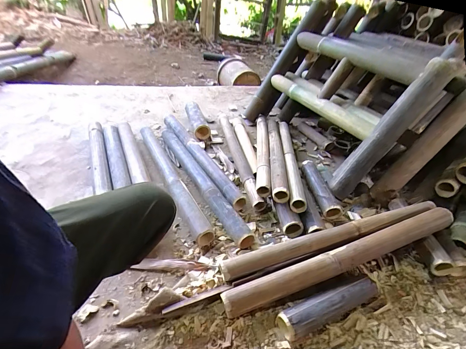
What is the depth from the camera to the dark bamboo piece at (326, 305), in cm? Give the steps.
Edge pixels: (280, 331), (374, 283)
Physical span parallel to the image plane ≈ 24.0 cm
Apparent span = √((374 − 280)² + (331 − 283)²) = 106 px
Focal length ≈ 260 px
Depth = focal length × physical span ÷ apparent span = 260 × 24.0 ÷ 106 = 58.9 cm
